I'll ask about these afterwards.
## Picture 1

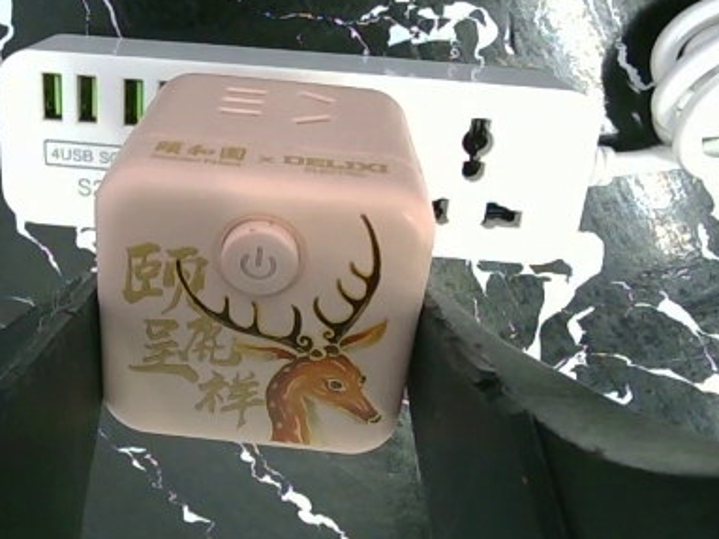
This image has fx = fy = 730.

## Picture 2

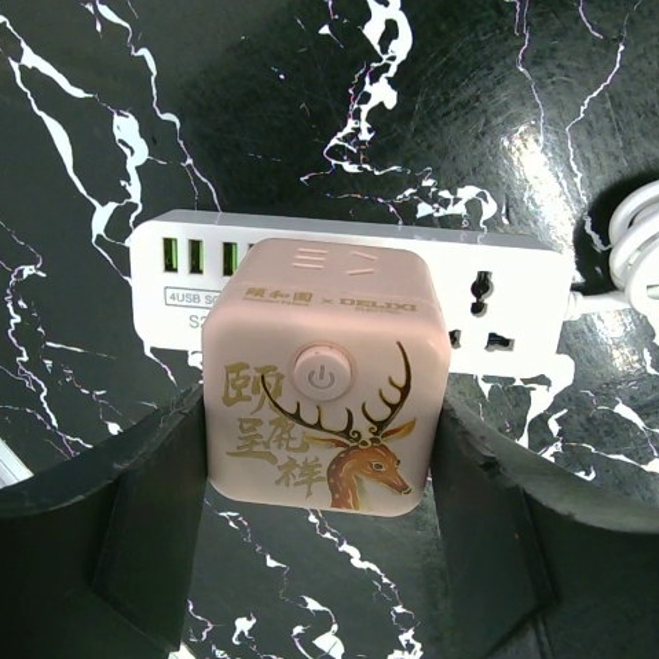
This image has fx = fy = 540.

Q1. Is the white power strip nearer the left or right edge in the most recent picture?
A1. right

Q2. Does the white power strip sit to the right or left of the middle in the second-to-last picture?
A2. right

